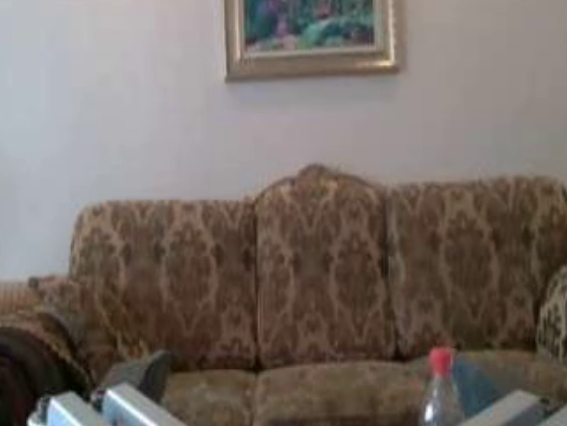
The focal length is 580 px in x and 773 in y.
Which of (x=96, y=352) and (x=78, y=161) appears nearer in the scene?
(x=96, y=352)

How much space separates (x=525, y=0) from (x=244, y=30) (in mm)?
1308

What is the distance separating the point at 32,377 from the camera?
1.658 metres

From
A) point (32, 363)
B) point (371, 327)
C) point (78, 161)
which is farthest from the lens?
point (78, 161)

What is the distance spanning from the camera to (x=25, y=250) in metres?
2.565

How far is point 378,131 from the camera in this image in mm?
2627

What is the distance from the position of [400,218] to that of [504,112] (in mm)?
726

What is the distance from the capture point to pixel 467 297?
2.232m

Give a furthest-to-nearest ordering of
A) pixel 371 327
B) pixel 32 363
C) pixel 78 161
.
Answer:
pixel 78 161
pixel 371 327
pixel 32 363

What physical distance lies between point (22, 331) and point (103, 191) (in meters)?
0.956

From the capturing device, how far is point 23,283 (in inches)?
91.22

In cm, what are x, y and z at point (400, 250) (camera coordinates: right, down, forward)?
(46.1, 10.8, 229.2)

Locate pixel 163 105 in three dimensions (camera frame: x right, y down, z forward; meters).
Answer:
(-0.550, -0.372, 2.604)

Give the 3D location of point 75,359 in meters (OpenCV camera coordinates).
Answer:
(-0.642, 0.337, 1.766)

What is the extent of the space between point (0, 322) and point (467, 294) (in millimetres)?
1640

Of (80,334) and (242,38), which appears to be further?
(242,38)

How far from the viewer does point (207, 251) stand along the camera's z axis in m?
2.281

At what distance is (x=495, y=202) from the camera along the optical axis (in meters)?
2.312

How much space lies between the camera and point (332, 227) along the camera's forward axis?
2321mm

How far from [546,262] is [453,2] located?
986 mm

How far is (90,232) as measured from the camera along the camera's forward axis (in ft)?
7.467

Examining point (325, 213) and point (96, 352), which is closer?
point (96, 352)

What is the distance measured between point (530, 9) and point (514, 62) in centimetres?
20.4
